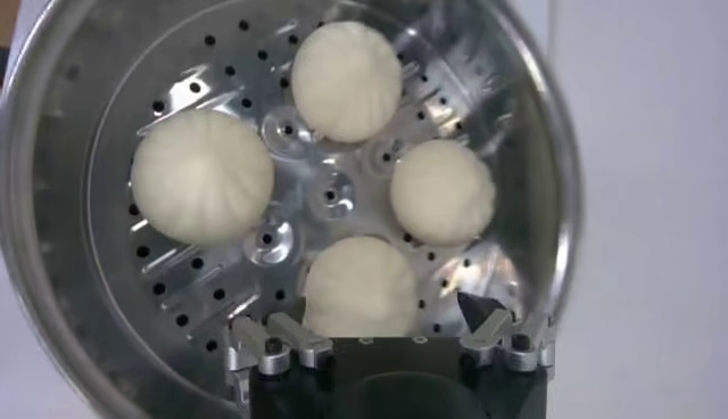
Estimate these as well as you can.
the spot at (522, 255) or the spot at (588, 396) in front	the spot at (522, 255)
straight-line distance the spot at (689, 195) to the spot at (77, 54)	0.48 m
camera range to the spot at (689, 195)	0.36 m
